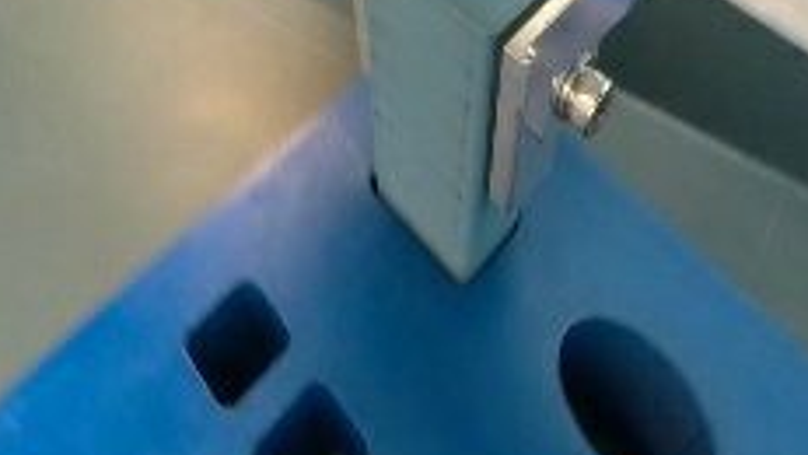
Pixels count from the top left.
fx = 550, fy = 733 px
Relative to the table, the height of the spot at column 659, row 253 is 50 millimetres.
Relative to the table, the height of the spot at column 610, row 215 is 49 millimetres.
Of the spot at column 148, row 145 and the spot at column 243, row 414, the spot at column 243, row 414 is higher.
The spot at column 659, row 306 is 50 millimetres above the table.
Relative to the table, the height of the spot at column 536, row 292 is 49 millimetres.
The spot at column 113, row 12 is 0 millimetres above the table.
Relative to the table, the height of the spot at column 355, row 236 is 49 millimetres.
